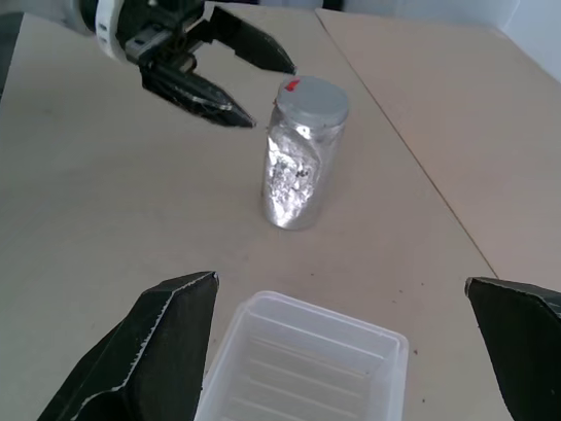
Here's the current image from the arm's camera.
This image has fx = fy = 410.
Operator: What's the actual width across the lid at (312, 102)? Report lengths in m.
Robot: 0.048 metres
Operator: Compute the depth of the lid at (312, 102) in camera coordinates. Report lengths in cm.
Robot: 27.0 centimetres
